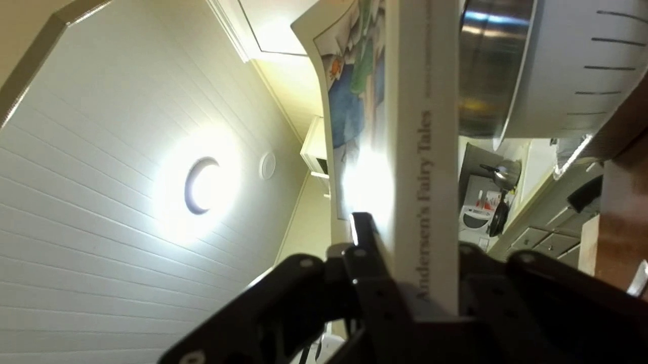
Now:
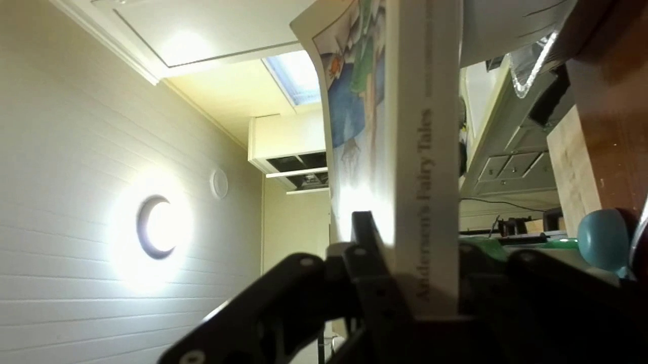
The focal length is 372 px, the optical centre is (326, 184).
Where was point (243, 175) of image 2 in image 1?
[290, 166]
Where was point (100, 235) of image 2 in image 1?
[155, 176]
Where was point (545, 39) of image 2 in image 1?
[585, 137]
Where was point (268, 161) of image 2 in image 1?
[317, 159]
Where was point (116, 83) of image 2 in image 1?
[212, 50]
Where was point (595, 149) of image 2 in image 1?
[604, 245]
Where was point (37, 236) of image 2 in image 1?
[107, 159]
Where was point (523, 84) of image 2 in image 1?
[560, 168]
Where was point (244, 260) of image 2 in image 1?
[265, 242]
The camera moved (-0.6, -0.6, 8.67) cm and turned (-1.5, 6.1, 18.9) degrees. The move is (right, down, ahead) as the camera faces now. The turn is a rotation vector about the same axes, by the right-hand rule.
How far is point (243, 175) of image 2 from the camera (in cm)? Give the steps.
Same point in image 1: (290, 166)
Lens distortion: small
With the camera's turn undone = (290, 166) rotated by (1.5, -6.1, -18.9) degrees = (245, 175)
Shift in x = 245 - 243 = 2 px, too small to triangulate
Estimated depth ~ 316.6 cm
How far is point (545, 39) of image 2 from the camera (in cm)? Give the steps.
Same point in image 1: (585, 137)
Lens distortion: small
With the camera's turn undone = (585, 137) rotated by (1.5, -6.1, -18.9) degrees = (504, 60)
Shift in x = 504 - 545 = -41 px
Pixels from centre = 504 - 326 = 178 px
Depth = (focal length * move right - pixels from centre * move ahead) / shift = (372 * (-0.6) - 178 * 8.67) / (-41) = (-223.2 - 1543.26) / (-41) = -1766.46 / (-41) = 43.1 cm
